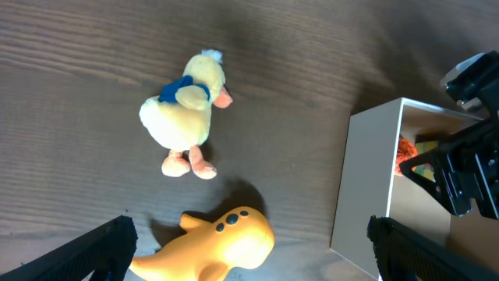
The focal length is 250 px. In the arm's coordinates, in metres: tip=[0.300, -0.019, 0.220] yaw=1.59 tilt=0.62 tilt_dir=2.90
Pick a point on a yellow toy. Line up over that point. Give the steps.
Yellow toy: pixel (226, 244)
Going straight down, the gripper lands at: (216, 192)
Gap right in the picture: about 0.009 m
Gap up in the picture: about -0.048 m
Picture right, in the arm's axes = (cos(yaw), sin(yaw)) = (cos(1.59), sin(1.59)) = (-0.019, 1.000)
Picture up, in the arm's axes = (-sin(yaw), cos(yaw)) = (-1.000, -0.019)
Move = gap right * picture right + gap up * picture up = 0.009 * (-0.019, 1.000) + (-0.048) * (-1.000, -0.019) = (0.048, 0.010) m
New position = tip + move = (0.300, -0.019) + (0.048, 0.010) = (0.348, -0.009) m
Distance to move = sqrt(0.048^2 + 0.010^2) = 0.049 m
Lined up before the move (within 0.02 m)? 0.049 >= 0.02, so no
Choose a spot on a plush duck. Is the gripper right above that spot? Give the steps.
Plush duck: pixel (175, 112)
Going straight down, the gripper lands at: (216, 192)
Gap right in the picture: about -0.047 m
Gap up in the picture: about 0.086 m
Picture right, in the arm's axes = (cos(yaw), sin(yaw)) = (cos(1.59), sin(1.59)) = (-0.019, 1.000)
Picture up, in the arm's axes = (-sin(yaw), cos(yaw)) = (-1.000, -0.019)
Move = gap right * picture right + gap up * picture up = -0.047 * (-0.019, 1.000) + 0.086 * (-1.000, -0.019) = (-0.085, -0.049) m
New position = tip + move = (0.300, -0.019) + (-0.085, -0.049) = (0.215, -0.068) m
Distance to move = sqrt((-0.085)^2 + (-0.049)^2) = 0.098 m
Lined up (within 0.02 m)? 0.098 >= 0.02, so no
